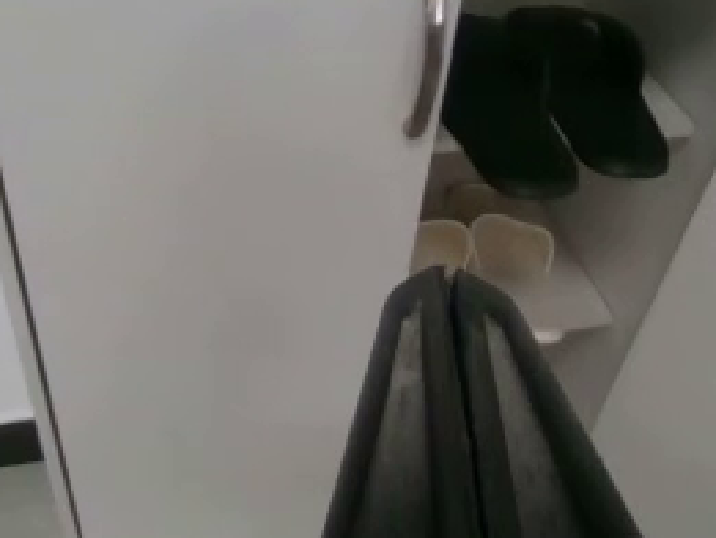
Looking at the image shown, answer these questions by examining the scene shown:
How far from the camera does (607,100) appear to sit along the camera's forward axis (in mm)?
657

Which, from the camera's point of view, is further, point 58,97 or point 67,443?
point 67,443

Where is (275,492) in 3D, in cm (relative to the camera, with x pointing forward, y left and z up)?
(71.5, 6.6, -18.0)

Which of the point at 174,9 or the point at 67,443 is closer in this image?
the point at 174,9

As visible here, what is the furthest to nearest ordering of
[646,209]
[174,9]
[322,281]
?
[646,209], [322,281], [174,9]

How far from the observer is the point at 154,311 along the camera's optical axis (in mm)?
541

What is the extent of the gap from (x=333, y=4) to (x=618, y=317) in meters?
0.465

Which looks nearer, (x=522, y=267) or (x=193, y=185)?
(x=193, y=185)

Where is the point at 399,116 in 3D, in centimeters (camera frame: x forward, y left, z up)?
(50.0, -2.3, 8.3)

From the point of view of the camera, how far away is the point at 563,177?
1.910ft

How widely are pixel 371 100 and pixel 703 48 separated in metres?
0.303

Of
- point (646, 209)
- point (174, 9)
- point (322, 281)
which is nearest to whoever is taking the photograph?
point (174, 9)

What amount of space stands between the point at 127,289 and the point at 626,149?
0.344m

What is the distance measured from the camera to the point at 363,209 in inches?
21.17

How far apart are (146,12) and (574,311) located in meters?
0.511

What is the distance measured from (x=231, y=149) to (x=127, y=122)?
0.056 m

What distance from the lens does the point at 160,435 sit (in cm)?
62.2

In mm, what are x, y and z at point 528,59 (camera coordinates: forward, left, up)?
(664, -124, 152)

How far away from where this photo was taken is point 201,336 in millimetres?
566

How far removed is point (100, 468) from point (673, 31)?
1.746 feet

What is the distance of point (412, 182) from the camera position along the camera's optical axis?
53.3 centimetres

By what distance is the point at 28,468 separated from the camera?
0.998 metres

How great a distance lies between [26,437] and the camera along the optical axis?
3.203ft
